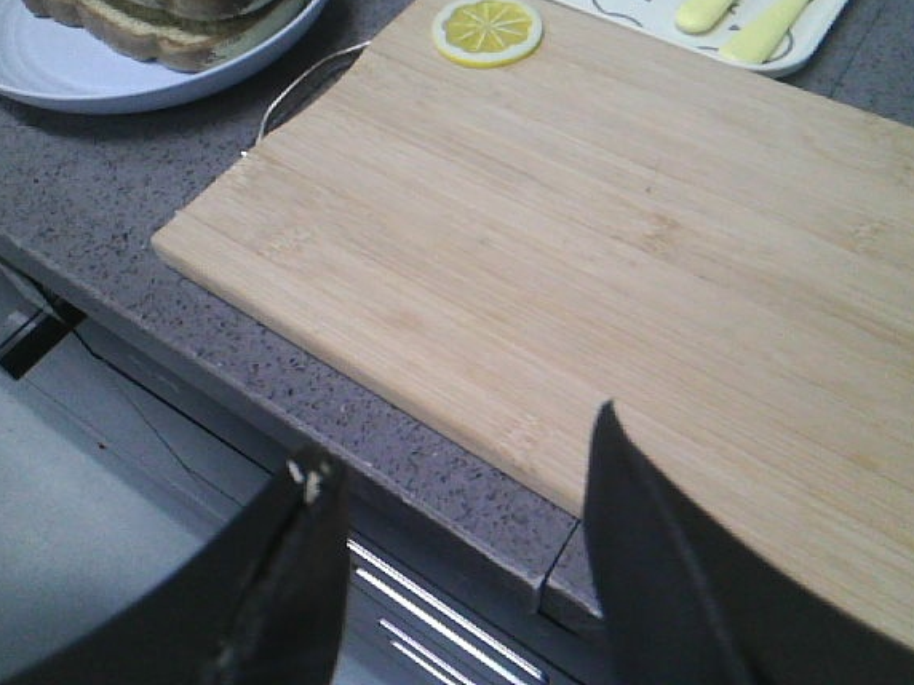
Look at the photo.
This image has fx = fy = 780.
Distance the end effector must still advance to draw even with the plate at (x=40, y=63)? Use meters.
Along the gripper's pointing direction, the plate at (x=40, y=63) lies ahead of the fingertips by 0.356 meters.
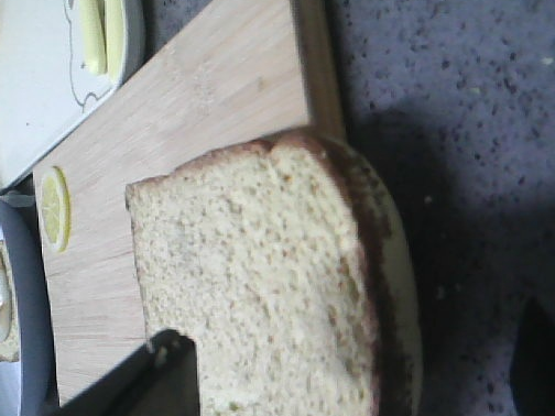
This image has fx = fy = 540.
Distance the end effector must still advance to draw even with the plate at (x=29, y=406)? Use meters.
Along the gripper's pointing direction, the plate at (x=29, y=406) lies ahead of the fingertips by 0.270 meters.
